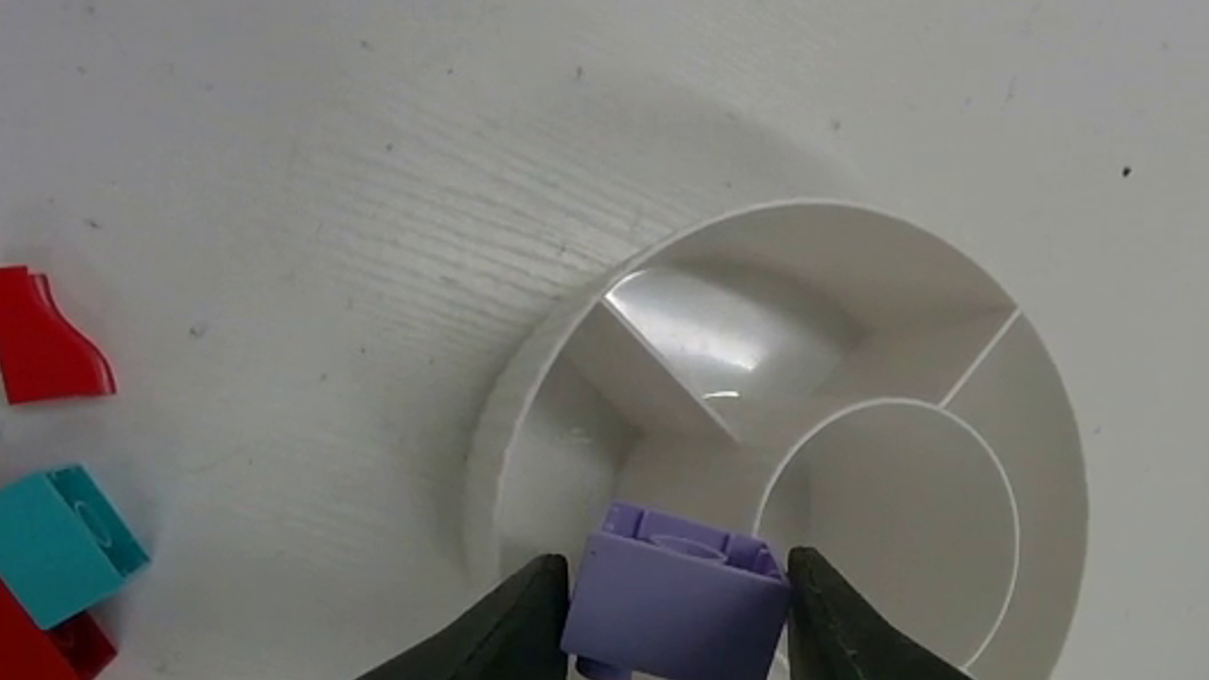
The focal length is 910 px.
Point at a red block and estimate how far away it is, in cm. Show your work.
Pixel: (46, 356)
Edges: (34, 273), (62, 398)
Size in pixels = sqrt((62 - 34)^2 + (398 - 273)^2) = 128 px
Real size: about 3.0 cm
Depth = focal length * real size / size in pixels = 910 * 3.0 / 128 = 21.3 cm
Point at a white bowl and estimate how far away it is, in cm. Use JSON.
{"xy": [804, 376], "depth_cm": 28.6}
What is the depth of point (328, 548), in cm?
25.0
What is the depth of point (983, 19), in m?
0.321
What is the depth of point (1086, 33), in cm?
33.8
